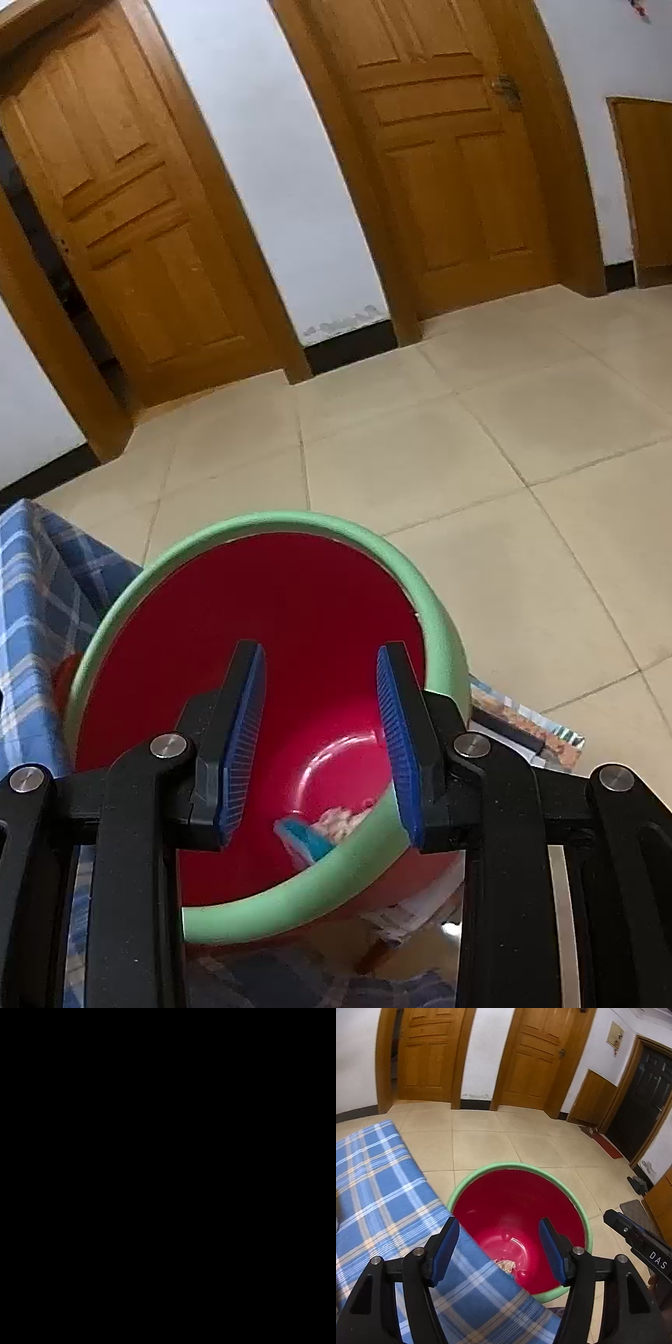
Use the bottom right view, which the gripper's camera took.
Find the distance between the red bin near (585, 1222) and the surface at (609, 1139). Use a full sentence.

The direct distance between the red bin near (585, 1222) and the surface at (609, 1139) works out to 2717 mm.

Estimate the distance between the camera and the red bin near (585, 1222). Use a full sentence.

Measured from the camera, the red bin near (585, 1222) is 245 mm away.

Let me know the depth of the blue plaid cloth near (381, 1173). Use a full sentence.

The picture puts the blue plaid cloth near (381, 1173) at a depth of 199 mm.

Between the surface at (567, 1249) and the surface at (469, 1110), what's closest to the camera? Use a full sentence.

Looking at the surface at (567, 1249) and the surface at (469, 1110), what sits nearer the lens is the surface at (567, 1249).

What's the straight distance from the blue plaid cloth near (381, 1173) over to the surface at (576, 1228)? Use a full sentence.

The distance from the blue plaid cloth near (381, 1173) to the surface at (576, 1228) is 350 mm.

